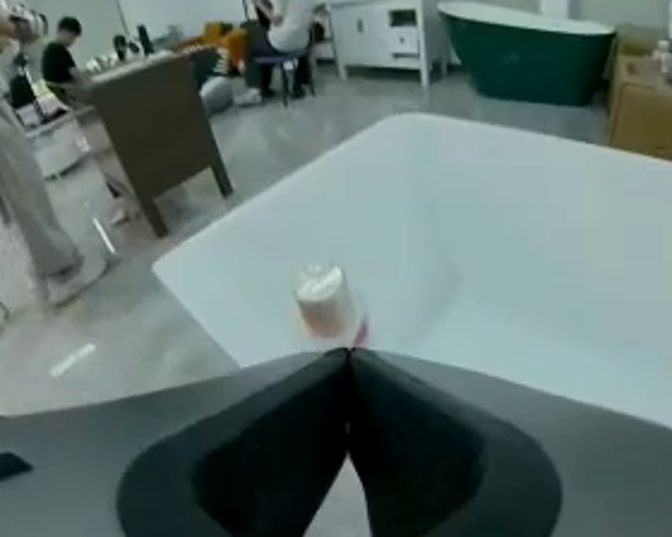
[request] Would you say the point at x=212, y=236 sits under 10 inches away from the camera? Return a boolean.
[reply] false
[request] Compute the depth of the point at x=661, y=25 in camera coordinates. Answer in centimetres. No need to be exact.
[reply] About 179 centimetres.
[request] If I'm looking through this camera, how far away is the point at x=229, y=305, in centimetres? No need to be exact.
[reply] Depth: 57 centimetres.
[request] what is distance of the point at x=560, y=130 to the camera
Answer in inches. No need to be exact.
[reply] Its depth is about 77 inches.
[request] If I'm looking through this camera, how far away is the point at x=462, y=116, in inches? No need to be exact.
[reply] About 92 inches.
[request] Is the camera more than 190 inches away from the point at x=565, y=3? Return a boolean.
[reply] false
